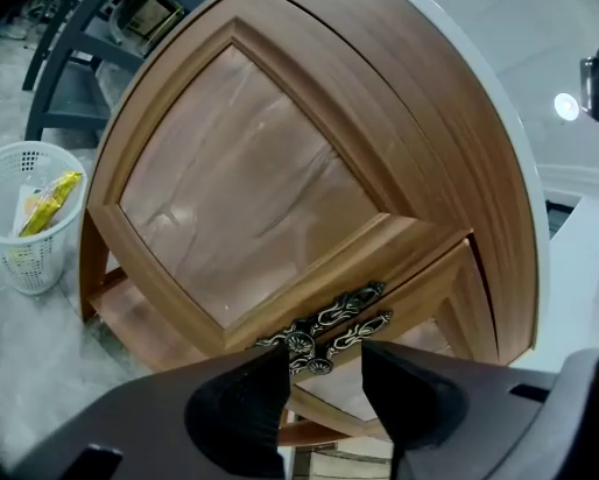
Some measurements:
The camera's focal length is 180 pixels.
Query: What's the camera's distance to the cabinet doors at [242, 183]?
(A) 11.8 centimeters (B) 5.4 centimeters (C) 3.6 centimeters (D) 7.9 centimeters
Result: A
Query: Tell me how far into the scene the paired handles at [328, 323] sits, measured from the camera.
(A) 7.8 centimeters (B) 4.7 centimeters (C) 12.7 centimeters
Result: C
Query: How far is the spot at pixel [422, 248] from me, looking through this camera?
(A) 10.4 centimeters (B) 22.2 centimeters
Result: A
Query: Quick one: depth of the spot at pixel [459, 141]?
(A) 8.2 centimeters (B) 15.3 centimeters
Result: A
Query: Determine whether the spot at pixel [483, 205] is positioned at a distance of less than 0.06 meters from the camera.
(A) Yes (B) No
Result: B
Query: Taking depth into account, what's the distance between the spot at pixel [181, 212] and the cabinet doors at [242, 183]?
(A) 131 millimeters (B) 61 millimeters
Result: B
